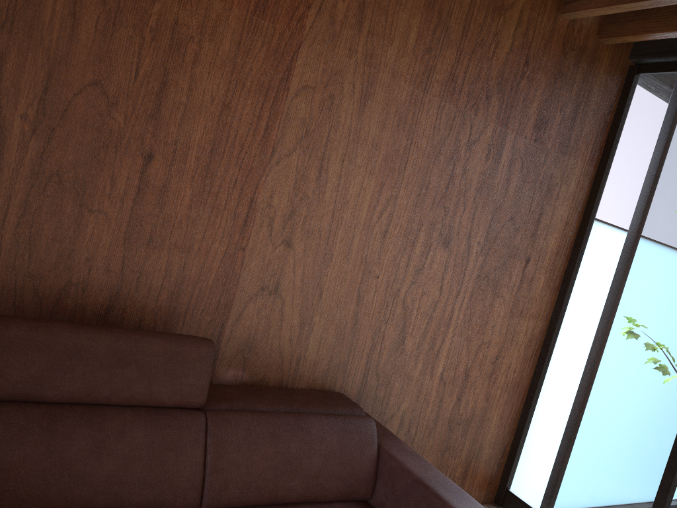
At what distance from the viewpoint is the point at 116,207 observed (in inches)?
68.9

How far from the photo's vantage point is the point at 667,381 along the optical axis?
2.42 m

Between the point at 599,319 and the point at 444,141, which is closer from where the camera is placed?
the point at 444,141

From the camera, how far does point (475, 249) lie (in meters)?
2.55

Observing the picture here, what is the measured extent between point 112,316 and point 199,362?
0.32 metres

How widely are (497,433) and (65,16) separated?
251 centimetres

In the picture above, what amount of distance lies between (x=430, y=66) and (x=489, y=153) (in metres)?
0.48

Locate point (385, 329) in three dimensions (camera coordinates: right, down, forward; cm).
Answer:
(15, 29, 239)

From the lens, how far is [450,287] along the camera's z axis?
8.28 ft

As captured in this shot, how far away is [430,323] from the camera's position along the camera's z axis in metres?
2.51

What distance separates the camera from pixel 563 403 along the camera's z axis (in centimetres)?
280

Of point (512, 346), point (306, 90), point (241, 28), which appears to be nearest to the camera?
point (241, 28)

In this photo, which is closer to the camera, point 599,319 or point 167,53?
point 167,53

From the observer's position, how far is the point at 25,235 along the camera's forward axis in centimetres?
164

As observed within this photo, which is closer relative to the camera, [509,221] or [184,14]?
[184,14]

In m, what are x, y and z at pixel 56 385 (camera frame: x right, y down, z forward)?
(-0.76, 0.33, 1.53)

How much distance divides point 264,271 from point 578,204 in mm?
1649

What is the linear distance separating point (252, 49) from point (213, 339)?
0.97 meters

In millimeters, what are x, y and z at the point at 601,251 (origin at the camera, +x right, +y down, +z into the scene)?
(1199, -27, 2775)

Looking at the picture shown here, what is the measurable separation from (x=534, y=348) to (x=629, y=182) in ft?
2.98

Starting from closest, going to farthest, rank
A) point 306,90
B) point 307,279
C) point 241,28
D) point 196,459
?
1. point 196,459
2. point 241,28
3. point 306,90
4. point 307,279

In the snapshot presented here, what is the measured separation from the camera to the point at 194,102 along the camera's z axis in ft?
5.91

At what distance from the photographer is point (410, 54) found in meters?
2.17
